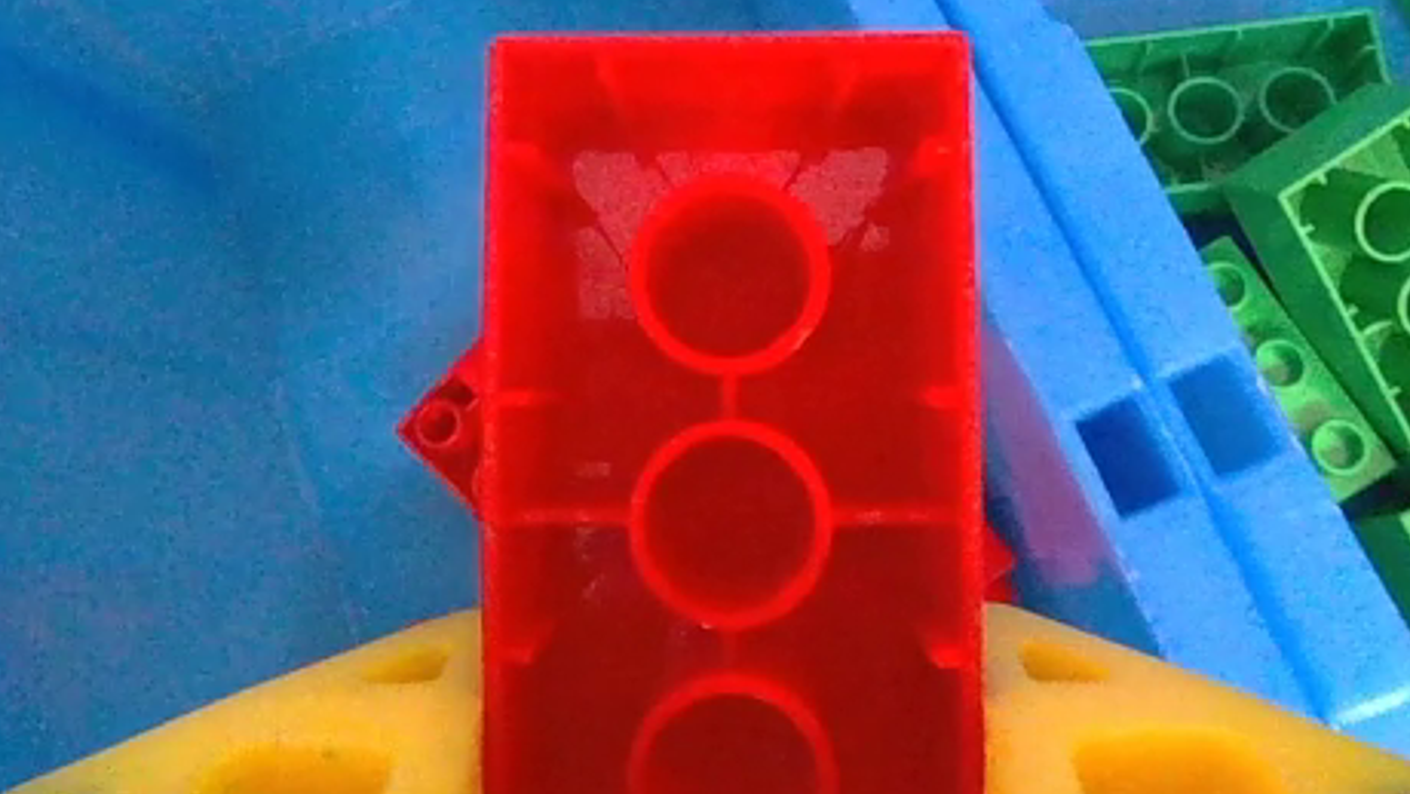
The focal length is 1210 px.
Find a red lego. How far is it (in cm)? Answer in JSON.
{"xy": [731, 378], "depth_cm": 6.7}
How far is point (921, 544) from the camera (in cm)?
6.6
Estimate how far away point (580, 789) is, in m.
0.064
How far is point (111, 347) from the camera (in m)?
0.206
